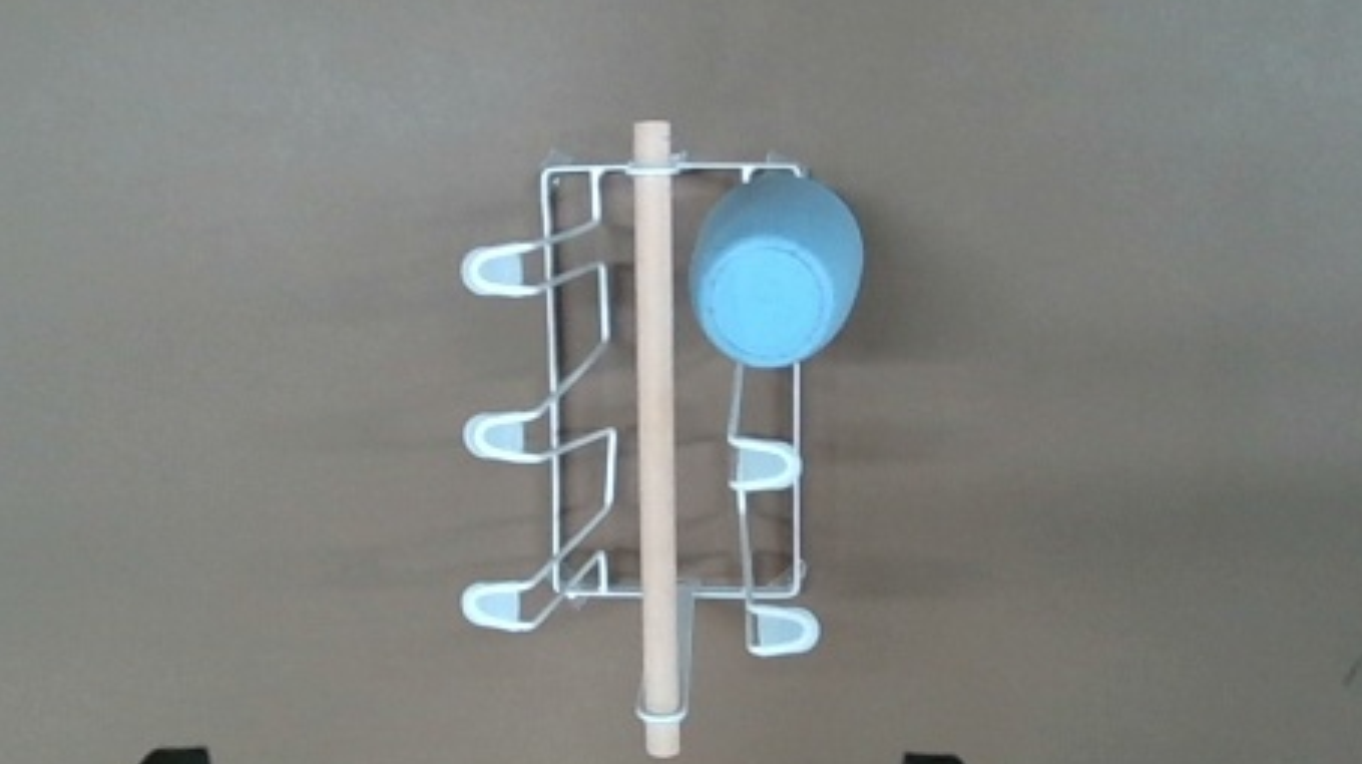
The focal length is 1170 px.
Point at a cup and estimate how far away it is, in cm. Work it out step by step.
Position in the image: (777, 272)
Edge pixels: (699, 233), (852, 309)
Size in pixels = sqrt((852 - 699)^2 + (309 - 233)^2) = 171 px
Real size ≈ 6.9 cm
Distance from the camera = focal length * real size / size in pixels = 1170 * 6.9 / 171 = 47.2 cm
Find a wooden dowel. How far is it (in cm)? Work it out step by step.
Position in the image: (650, 455)
Edge pixels: (652, 121), (661, 756)
Size in pixels = sqrt((661 - 652)^2 + (756 - 121)^2) = 635 px
Real size ≈ 24.9 cm
Distance from the camera = focal length * real size / size in pixels = 1170 * 24.9 / 635 = 45.9 cm
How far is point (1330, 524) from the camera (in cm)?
60.2
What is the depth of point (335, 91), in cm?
61.0
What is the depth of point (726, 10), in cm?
58.6
